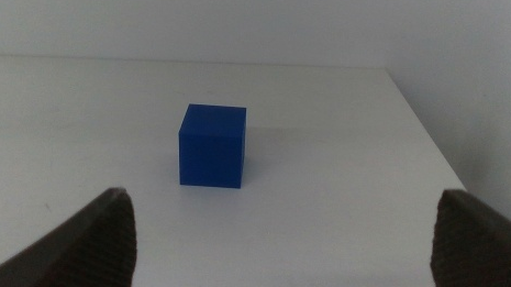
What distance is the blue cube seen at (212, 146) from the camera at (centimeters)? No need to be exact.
40

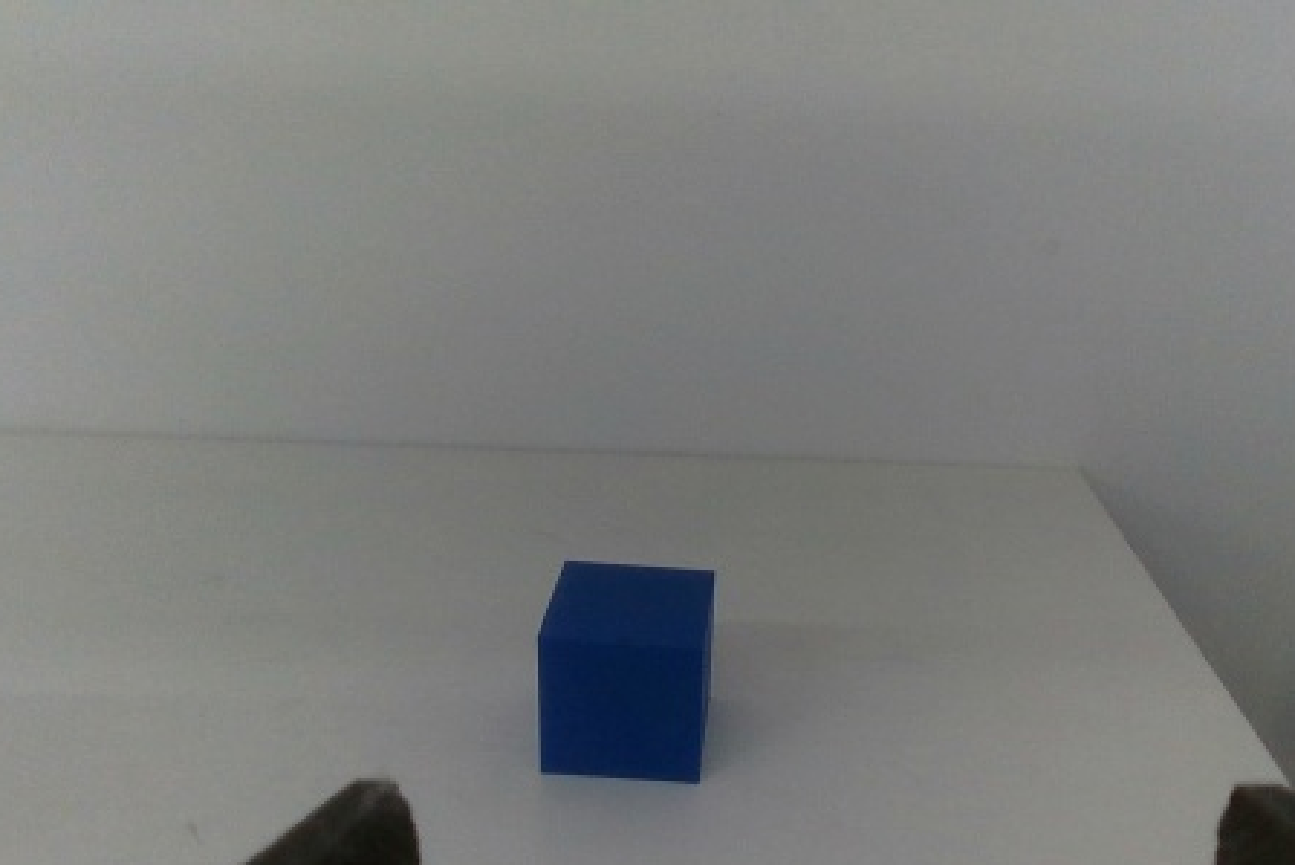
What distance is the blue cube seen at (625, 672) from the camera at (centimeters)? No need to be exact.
40

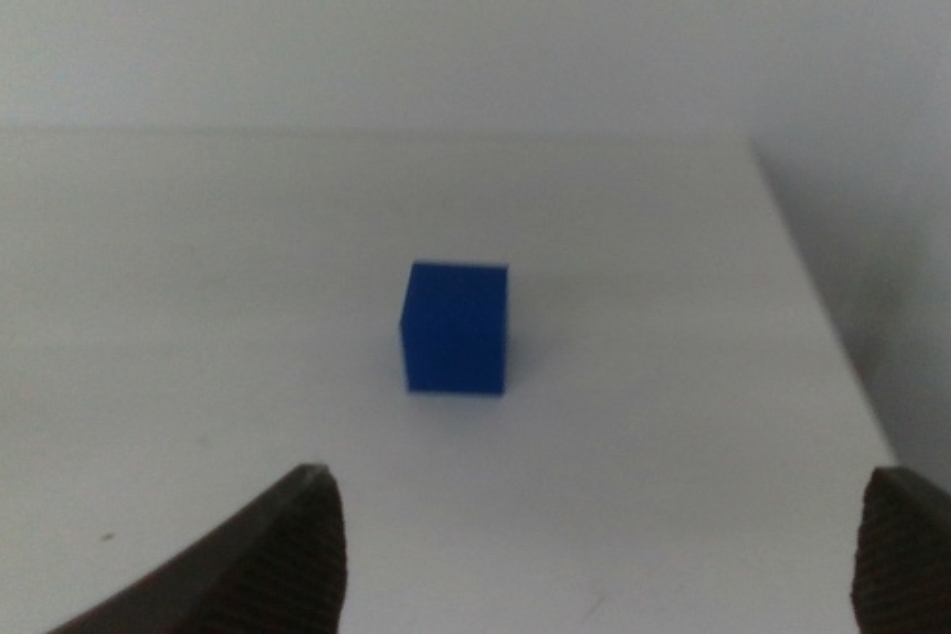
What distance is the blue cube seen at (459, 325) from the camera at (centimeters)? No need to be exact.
42

